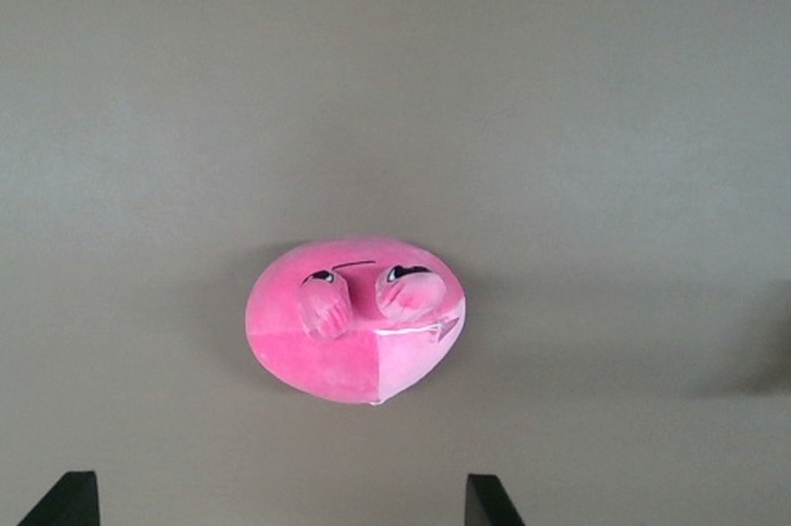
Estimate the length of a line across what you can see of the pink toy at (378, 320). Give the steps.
Physical size ≈ 18.0 cm
Endpoints: (246, 320), (462, 320)
Apparent size = 462 - 246 = 216 px
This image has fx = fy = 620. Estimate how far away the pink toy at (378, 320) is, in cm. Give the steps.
Depth = focal length × physical size / apparent size = 620 × 18.0 / 216 = 51.7 cm
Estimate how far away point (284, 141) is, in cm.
60.4
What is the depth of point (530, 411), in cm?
64.0
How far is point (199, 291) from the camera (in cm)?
61.5
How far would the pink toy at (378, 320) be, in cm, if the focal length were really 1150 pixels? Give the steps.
Depth = focal length × physical size / apparent size = 1150 × 18.0 / 216 = 95.8 cm
